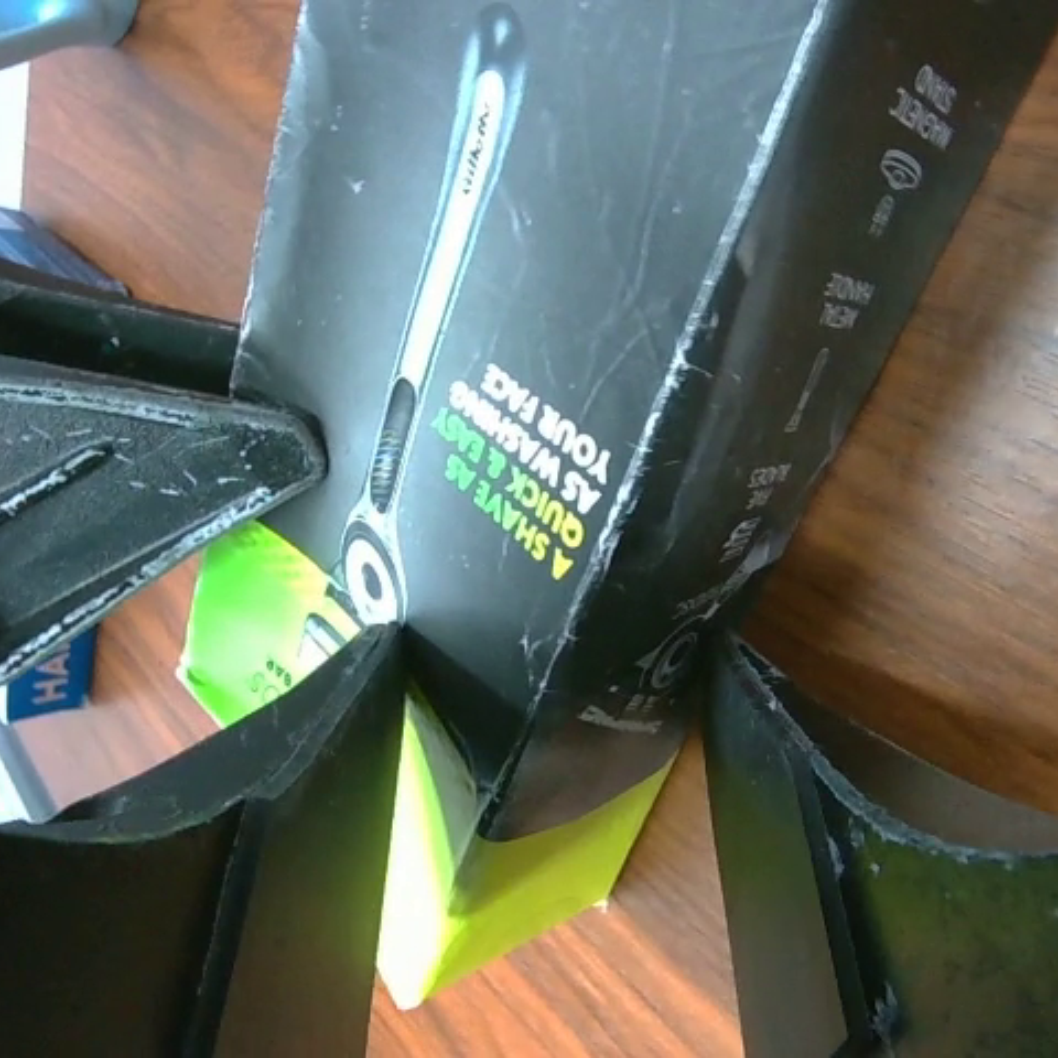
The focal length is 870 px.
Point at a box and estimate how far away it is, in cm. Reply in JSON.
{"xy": [594, 265], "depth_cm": 10.7}
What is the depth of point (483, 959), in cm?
15.2
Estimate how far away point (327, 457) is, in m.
0.150
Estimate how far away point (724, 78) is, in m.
0.093
